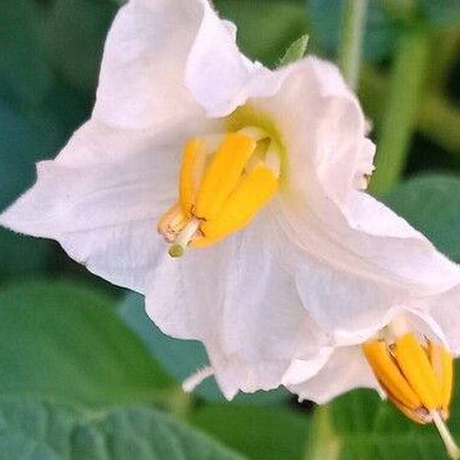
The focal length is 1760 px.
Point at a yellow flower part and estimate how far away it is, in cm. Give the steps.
Position in the image: (415, 378)
Endpoints: (385, 329), (459, 458)
Size in the image = sqrt((459 - 385)^2 + (458 - 329)^2) = 149 px
Real size ≈ 1.1 cm
Distance from the camera = focal length * real size / size in the image = 1760 * 1.1 / 149 = 13.0 cm
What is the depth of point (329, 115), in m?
0.115
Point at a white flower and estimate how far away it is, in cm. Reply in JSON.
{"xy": [414, 343], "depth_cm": 12.6}
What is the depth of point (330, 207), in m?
0.120
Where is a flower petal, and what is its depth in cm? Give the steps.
Position in the image: (237, 305)
Endpoints: (185, 253), (291, 359)
Size in the image = sqrt((291 - 185)^2 + (359 - 253)^2) = 150 px
Real size ≈ 1.1 cm
Distance from the camera = focal length * real size / size in the image = 1760 * 1.1 / 150 = 12.9 cm
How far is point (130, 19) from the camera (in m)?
0.115
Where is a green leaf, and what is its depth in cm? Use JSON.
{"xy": [33, 353], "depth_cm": 18.4}
